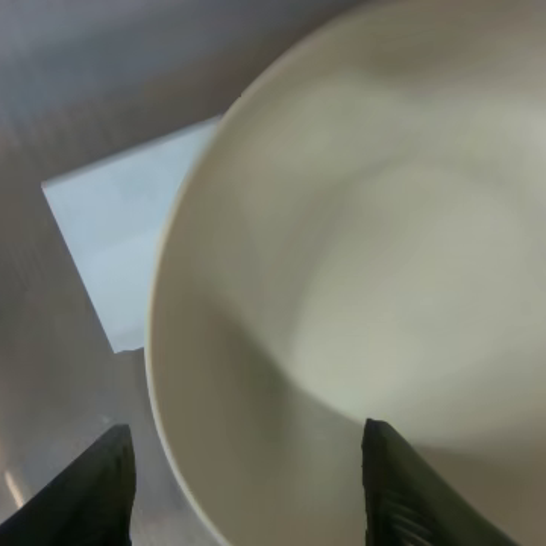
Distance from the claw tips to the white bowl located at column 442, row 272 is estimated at 0.139 metres.
